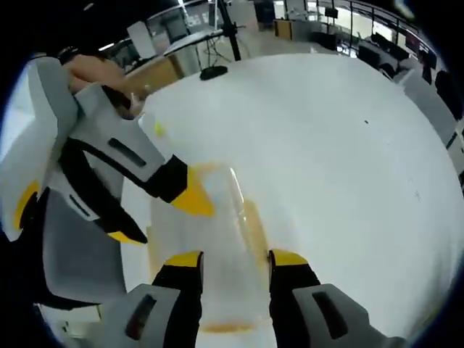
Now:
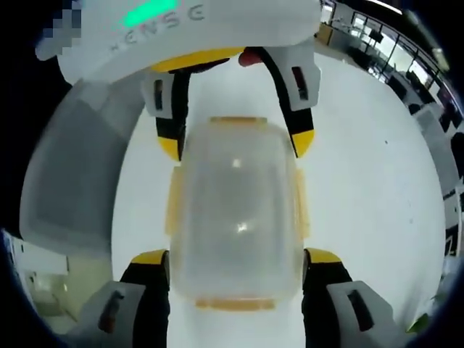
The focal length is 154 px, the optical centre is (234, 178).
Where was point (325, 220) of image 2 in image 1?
[306, 235]
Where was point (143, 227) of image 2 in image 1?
[147, 271]
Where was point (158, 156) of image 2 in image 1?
[145, 210]
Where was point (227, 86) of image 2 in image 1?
[190, 126]
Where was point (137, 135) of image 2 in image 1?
[126, 193]
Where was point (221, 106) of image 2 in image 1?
[187, 149]
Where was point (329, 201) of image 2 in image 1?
[308, 214]
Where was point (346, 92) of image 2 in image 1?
[312, 85]
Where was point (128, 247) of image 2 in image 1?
hidden
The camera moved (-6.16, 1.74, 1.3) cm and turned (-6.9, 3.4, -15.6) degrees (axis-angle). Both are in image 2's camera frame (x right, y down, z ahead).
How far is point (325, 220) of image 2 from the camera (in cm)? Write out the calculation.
In image 1: (306, 235)
Lens distortion: too large to triangulate
Depth by eye: about 18.1 cm
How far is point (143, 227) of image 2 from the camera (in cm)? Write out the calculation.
In image 1: (147, 271)
Lens distortion: too large to triangulate
Depth by eye: about 18.3 cm
